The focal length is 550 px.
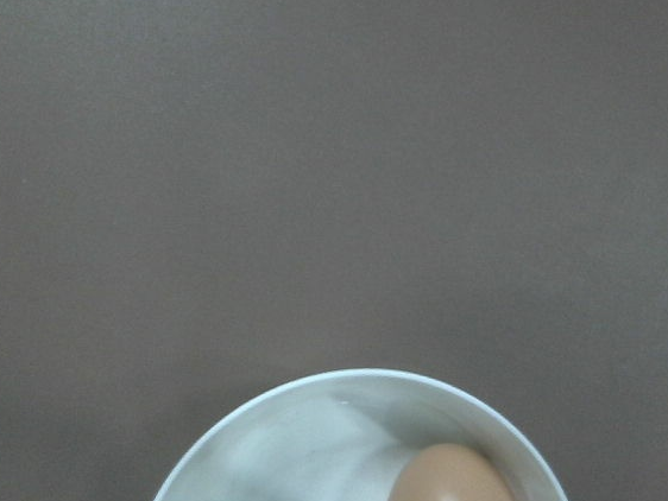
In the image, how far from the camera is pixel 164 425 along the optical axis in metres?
0.184

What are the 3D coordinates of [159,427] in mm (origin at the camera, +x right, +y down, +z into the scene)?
(-58, 59, 184)

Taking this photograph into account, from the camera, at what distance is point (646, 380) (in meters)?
0.195

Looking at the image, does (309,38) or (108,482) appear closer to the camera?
(108,482)

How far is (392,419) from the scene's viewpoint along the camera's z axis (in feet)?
0.593

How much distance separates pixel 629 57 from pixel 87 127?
0.200m

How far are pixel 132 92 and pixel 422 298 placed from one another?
0.125m

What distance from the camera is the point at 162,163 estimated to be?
0.194 meters

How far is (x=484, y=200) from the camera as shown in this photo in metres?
0.199

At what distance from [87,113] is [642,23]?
207 millimetres

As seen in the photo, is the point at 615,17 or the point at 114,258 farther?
the point at 615,17

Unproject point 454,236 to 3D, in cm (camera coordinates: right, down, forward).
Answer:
(4.3, -0.5, 19.7)

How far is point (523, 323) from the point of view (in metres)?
0.195

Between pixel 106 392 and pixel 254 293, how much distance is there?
59 mm

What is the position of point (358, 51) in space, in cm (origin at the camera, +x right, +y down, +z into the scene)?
(0.9, -7.2, 20.2)

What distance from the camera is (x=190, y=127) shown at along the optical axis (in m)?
0.196

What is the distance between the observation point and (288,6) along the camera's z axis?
0.665 feet

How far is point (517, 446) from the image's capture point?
0.146 meters

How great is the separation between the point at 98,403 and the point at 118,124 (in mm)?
95

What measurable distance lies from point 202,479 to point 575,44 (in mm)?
199
